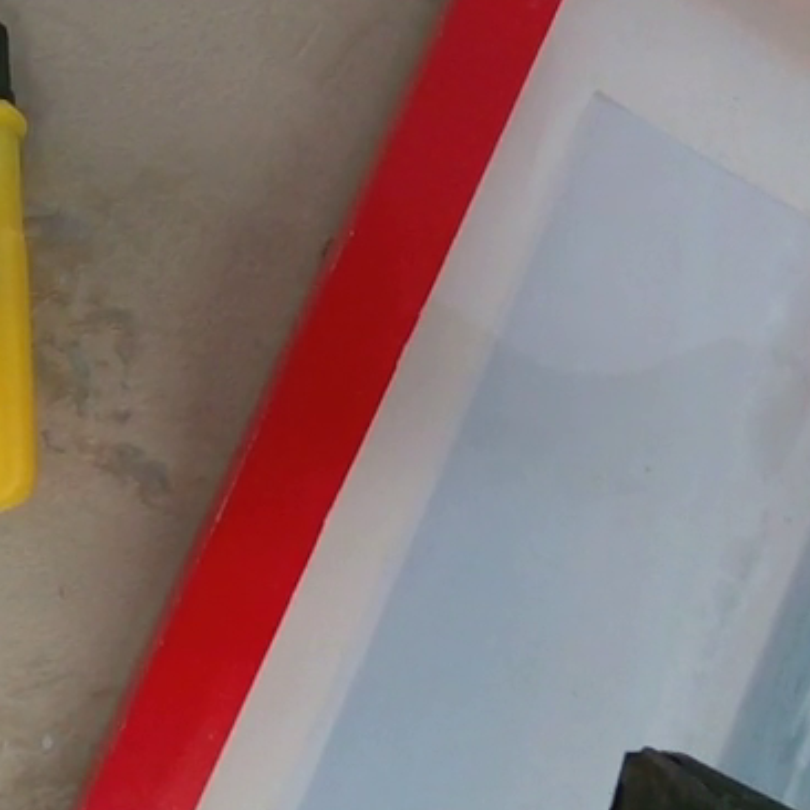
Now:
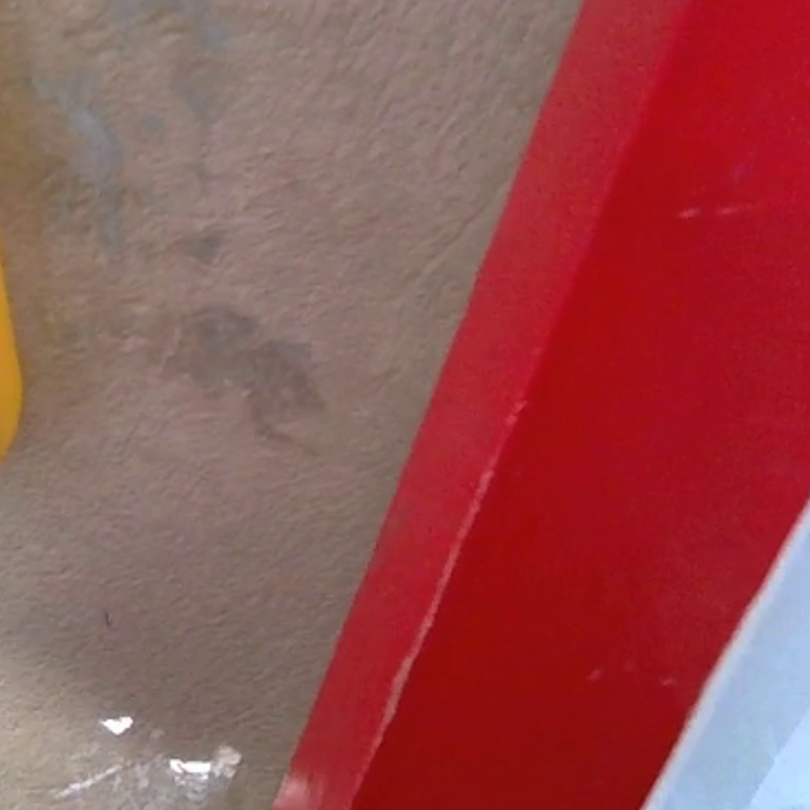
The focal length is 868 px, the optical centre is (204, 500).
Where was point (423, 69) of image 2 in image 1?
[218, 354]
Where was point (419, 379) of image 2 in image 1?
[215, 482]
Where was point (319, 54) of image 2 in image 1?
[176, 344]
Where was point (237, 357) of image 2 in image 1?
[134, 466]
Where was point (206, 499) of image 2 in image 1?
[115, 532]
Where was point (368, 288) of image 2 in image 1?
[194, 440]
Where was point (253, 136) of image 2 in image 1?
[147, 373]
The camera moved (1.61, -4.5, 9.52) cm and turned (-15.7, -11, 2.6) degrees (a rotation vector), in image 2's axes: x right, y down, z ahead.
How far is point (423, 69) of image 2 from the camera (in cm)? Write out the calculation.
Match in image 1: (218, 354)
Lens distortion: small
Corrected for the turn = (218, 354) rotated by (15.7, 11, -2.6) degrees = (384, 79)
Shift in x = 384 - 423 = -39 px
Pixels from centre = 384 - 204 = 180 px
Depth = (focal length * move right - pixels from centre * move ahead) / shift = (868 * 1.61 - 180 * 9.52) / (-39) = (1397.48 - 1713.6) / (-39) = -316.12 / (-39) = 8.1 cm
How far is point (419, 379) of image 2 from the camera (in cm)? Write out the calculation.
Match in image 1: (215, 482)
Lens distortion: small
Corrected for the turn = (215, 482) rotated by (15.7, 11, -2.6) degrees = (383, 228)
Shift in y = 228 - 379 = -151 px
Pixels from centre = 228 - 500 = -272 px
Depth = (focal length * move down - pixels from centre * move ahead) / shift = (868 * (-4.5) - (-272) * 9.52) / (-151) = (-3906 - (-2589.44)) / (-151) = -1316.56 / (-151) = 8.7 cm
